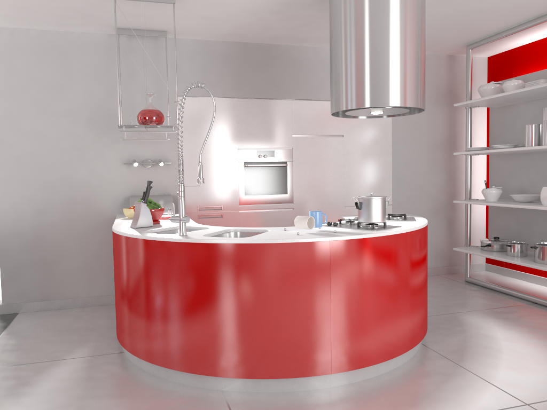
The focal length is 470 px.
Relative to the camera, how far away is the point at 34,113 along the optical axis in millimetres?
4352

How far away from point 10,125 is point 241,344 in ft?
10.3

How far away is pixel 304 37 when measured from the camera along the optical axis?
4.75 meters

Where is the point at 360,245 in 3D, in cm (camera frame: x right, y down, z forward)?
(50, 23, 272)

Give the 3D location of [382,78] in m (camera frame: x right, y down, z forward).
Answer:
(0.68, -0.79, 2.98)

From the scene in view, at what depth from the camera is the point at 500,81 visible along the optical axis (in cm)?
513

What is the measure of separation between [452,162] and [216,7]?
3350 millimetres

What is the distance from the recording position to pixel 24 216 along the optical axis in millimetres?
4372

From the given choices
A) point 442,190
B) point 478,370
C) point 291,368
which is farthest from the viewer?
point 442,190

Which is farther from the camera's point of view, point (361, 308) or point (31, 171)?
point (31, 171)

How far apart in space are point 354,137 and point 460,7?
5.67ft

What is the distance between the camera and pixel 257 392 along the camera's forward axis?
2691mm

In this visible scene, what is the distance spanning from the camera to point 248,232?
313 cm

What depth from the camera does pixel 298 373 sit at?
2.66 m

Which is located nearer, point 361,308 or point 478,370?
point 361,308

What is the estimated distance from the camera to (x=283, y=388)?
2.69 metres

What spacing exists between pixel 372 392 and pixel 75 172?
3320 mm

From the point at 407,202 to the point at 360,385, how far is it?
10.3 feet

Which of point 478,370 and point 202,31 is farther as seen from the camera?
point 202,31

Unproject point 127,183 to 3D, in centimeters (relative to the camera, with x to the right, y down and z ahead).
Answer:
(-142, -21, 462)

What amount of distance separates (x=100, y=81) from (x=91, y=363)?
263 centimetres

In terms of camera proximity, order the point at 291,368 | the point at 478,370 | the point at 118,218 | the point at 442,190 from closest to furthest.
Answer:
the point at 291,368
the point at 478,370
the point at 118,218
the point at 442,190

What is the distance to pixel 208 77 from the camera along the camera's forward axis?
4.78 m
